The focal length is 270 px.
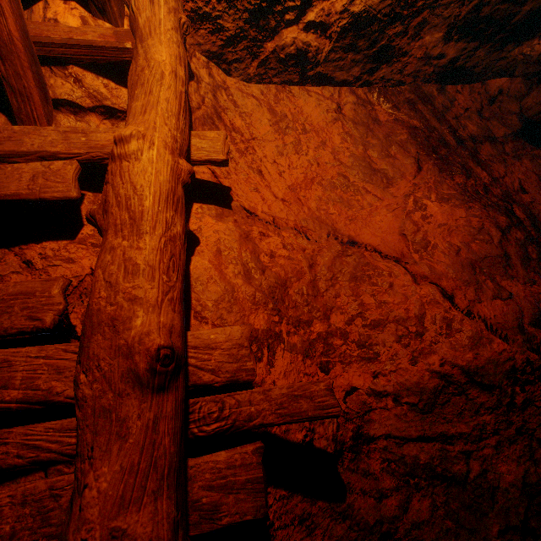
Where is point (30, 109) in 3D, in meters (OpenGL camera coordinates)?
(-1.46, 0.98, -1.65)

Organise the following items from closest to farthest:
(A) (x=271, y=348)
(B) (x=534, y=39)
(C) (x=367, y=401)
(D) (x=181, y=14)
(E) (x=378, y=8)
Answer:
(A) (x=271, y=348), (C) (x=367, y=401), (D) (x=181, y=14), (E) (x=378, y=8), (B) (x=534, y=39)

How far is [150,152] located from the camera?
127 centimetres

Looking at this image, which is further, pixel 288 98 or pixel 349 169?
pixel 288 98

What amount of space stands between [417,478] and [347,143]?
270cm

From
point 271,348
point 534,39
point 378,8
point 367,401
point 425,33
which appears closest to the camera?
point 271,348

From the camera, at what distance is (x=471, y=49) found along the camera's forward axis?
2.66m

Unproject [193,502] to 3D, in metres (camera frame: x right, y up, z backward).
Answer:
(-0.28, -0.86, -1.01)

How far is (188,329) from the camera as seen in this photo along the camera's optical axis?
4.71 feet

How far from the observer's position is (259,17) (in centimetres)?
222

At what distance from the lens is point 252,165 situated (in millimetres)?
2408

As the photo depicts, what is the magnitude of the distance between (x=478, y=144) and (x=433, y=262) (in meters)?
1.72

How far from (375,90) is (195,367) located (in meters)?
3.24

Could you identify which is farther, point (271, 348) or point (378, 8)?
point (378, 8)

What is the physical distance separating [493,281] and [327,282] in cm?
124

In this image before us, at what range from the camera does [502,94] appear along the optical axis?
302cm

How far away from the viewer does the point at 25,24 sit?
159 cm

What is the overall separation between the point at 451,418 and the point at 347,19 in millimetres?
3150

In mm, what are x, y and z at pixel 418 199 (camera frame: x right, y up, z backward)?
(1271, 608, -2330)

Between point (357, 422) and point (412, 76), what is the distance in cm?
332

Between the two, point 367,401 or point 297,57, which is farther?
point 297,57

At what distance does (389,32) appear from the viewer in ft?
7.99

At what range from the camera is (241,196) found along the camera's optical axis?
85.4 inches
